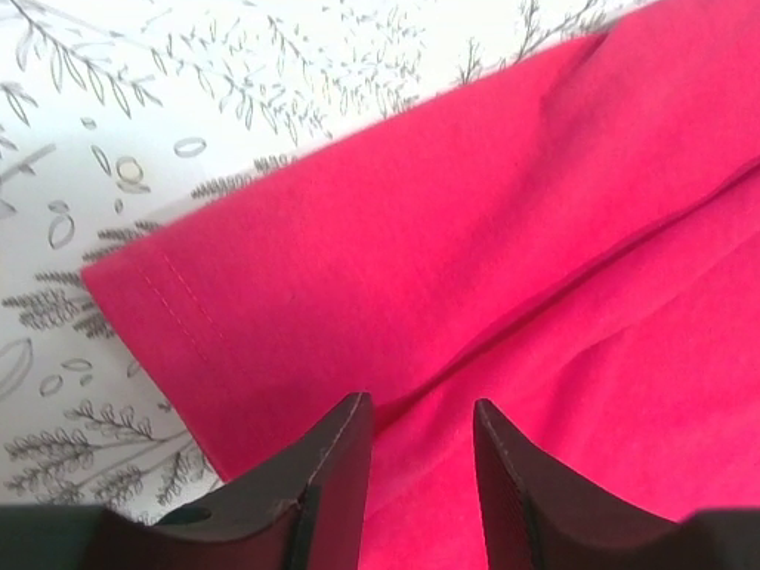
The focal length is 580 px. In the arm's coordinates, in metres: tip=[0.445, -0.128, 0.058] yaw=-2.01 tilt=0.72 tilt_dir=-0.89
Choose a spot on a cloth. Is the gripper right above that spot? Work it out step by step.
Cloth: at (633, 237)
Where the gripper would land: (378, 369)
Offset right in the picture ≈ 0.094 m
Offset up in the picture ≈ 0.039 m
Picture right, in the arm's axes = (cos(yaw), sin(yaw)) = (cos(-2.01), sin(-2.01)) = (-0.425, -0.905)
Picture up, in the arm's axes = (-sin(yaw), cos(yaw)) = (0.905, -0.425)
Move = offset right * picture right + offset up * picture up = 0.094 * (-0.425, -0.905) + 0.039 * (0.905, -0.425) = (-0.005, -0.102) m
Goal = tip + move = (0.445, -0.128) + (-0.005, -0.102) = (0.440, -0.230) m
Length of the move = sqrt((-0.005)^2 + (-0.102)^2) = 0.102 m
Lined up (within 0.02 m)? 0.102 >= 0.02, so no
